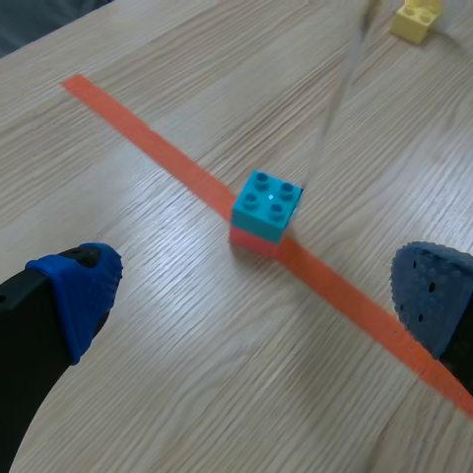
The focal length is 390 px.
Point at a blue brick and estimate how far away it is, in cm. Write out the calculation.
Location: (267, 201)
Edge pixels: (253, 233), (277, 179)
Apparent span = √((277 - 253)² + (233 - 179)²) = 59 px
True span ≈ 3.5 cm
Distance = focal length · true span / apparent span = 390 · 3.5 / 59 = 23.1 cm
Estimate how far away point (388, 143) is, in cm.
29.9
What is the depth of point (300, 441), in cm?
20.1
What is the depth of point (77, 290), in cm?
9.5
